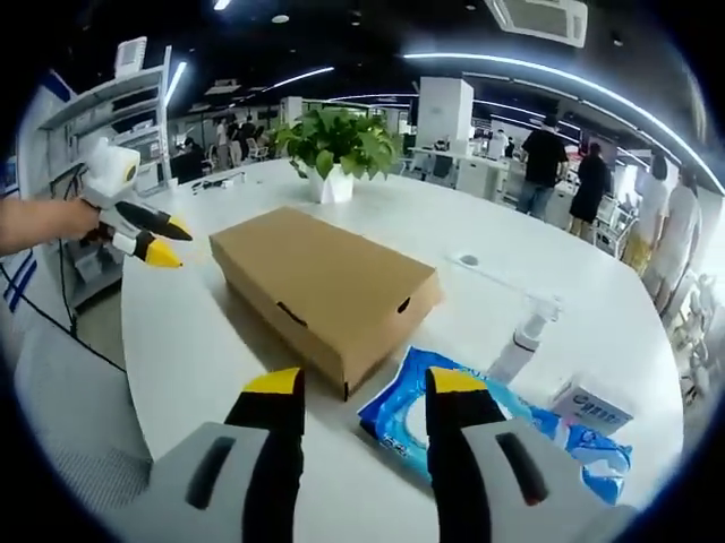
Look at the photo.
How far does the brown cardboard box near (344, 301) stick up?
9.5 centimeters
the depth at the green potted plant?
58.4 centimeters
